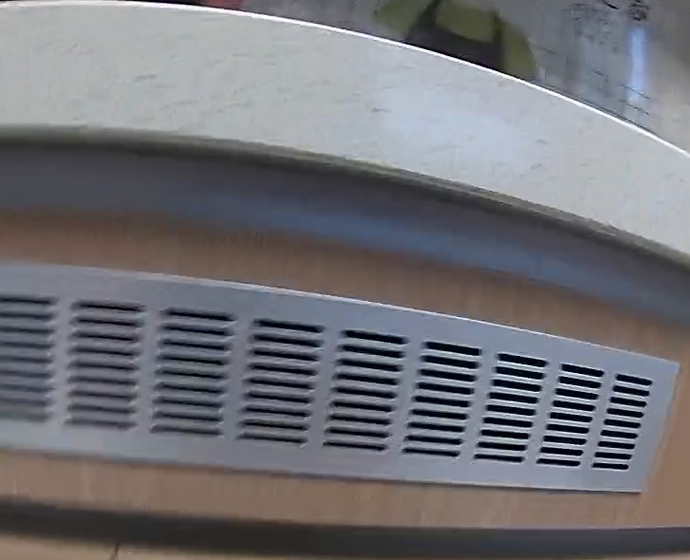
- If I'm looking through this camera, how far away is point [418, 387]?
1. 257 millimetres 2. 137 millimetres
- 1
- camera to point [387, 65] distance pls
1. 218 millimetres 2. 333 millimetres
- 1
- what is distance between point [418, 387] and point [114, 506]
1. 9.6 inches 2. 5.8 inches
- 2
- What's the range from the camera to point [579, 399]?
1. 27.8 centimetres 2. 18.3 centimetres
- 1
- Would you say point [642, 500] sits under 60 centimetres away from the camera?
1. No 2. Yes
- 2
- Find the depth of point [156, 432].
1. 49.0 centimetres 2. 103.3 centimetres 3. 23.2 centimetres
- 3
